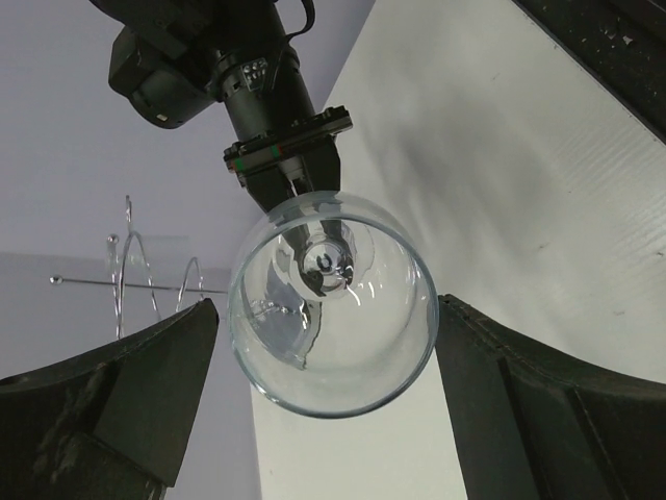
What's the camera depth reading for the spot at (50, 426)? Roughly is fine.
7 centimetres
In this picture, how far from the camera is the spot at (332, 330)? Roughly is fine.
15 centimetres
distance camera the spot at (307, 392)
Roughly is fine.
14 centimetres
